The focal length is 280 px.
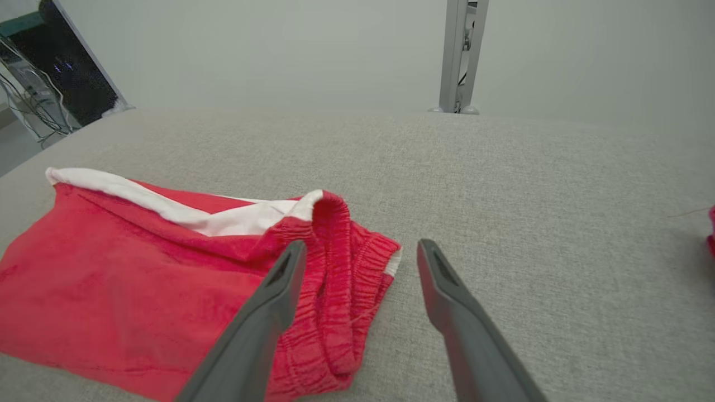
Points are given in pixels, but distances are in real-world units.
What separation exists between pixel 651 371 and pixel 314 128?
32.4 cm

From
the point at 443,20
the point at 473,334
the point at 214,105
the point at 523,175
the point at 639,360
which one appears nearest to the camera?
the point at 473,334

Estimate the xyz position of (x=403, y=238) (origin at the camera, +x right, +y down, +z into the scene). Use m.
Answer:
(0.034, 0.024, 0.190)

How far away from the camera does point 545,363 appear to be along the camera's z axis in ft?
0.431

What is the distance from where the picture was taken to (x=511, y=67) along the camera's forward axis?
0.493 metres

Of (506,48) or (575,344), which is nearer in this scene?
(575,344)

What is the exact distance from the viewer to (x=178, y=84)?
2.448ft

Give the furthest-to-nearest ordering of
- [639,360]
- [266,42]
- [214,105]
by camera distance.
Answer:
[214,105]
[266,42]
[639,360]

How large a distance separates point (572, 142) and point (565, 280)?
0.555ft

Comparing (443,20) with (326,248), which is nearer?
(326,248)

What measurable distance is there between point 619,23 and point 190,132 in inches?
25.79

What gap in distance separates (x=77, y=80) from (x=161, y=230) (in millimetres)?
1628

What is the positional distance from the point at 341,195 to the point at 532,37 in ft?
1.542

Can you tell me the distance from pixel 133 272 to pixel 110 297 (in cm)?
1.8

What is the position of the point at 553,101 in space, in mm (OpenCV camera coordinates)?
(374, -193, 505)

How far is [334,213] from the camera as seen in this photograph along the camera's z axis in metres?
0.158

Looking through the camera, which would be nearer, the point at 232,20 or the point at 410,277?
the point at 410,277

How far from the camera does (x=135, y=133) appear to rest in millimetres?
397

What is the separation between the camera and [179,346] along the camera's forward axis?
12.7cm

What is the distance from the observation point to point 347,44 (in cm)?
54.5

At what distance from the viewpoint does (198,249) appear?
0.175 m

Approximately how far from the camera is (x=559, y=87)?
1.595ft

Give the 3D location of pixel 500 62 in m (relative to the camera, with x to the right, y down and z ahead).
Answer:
(0.267, -0.258, 0.492)
